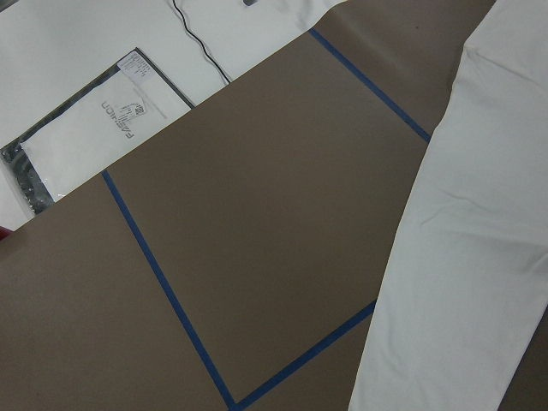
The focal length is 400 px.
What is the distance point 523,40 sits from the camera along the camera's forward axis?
0.565 metres

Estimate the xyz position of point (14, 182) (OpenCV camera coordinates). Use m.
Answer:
(-0.505, -0.049, 0.770)

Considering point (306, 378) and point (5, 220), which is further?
point (5, 220)

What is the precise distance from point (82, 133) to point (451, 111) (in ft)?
2.188

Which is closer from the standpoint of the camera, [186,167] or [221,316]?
[221,316]

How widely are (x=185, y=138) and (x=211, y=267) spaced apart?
0.692ft

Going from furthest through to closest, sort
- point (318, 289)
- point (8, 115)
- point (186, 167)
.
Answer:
point (8, 115) → point (186, 167) → point (318, 289)

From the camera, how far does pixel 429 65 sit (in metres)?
0.580

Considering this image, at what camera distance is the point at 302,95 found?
601 mm

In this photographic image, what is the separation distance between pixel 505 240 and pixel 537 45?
0.297 m

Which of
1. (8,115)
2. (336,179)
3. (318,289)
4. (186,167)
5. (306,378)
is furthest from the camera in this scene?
(8,115)

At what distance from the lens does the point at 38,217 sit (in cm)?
60.9

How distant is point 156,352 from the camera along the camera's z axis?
0.500 metres

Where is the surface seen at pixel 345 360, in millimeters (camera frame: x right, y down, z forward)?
(81, 176, 457)

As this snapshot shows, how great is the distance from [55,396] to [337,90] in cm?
56.5

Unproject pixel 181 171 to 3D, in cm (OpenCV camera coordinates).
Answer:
(-13.8, -5.4, 59.1)

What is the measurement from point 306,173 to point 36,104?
0.644 m

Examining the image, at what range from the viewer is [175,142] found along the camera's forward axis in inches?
24.11

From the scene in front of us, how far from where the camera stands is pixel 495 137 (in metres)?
0.520

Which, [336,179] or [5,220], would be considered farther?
[5,220]

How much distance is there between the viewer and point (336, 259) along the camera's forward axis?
1.643ft

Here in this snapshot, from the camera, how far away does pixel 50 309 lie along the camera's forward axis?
1.800 ft

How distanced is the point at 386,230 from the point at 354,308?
4.17 inches
